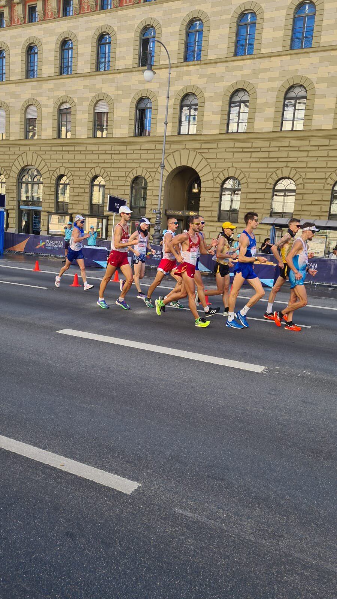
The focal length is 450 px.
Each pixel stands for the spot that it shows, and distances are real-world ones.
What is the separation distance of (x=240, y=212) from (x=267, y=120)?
5190 millimetres

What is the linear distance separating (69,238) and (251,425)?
17138 mm

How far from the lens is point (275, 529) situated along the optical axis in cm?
288

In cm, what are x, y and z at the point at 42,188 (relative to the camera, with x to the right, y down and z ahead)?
(-936, -830, 3325)

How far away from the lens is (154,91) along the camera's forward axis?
28109 mm

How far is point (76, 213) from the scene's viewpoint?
1251 inches

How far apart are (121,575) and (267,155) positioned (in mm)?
25201

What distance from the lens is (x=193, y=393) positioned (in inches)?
198

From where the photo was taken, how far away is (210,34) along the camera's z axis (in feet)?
85.3

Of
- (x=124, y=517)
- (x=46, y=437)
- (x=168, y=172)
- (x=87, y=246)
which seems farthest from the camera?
(x=168, y=172)

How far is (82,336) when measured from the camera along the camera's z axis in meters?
7.25

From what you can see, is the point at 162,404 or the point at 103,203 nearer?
the point at 162,404

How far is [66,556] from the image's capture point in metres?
2.57

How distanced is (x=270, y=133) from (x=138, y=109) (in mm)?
9386

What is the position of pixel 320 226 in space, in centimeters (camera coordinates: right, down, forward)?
(748, -359, 2197)

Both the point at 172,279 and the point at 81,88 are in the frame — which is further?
the point at 81,88

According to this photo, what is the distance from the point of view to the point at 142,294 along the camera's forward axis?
11789 mm

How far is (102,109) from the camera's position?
30328 millimetres

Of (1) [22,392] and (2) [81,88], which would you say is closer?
(1) [22,392]

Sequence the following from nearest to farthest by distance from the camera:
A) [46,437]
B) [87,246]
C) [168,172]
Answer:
[46,437] < [87,246] < [168,172]

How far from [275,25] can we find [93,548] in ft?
91.0

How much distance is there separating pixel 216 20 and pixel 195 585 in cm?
2937

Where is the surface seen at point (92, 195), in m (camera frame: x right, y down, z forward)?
(-5.35, -7.32, 31.30)
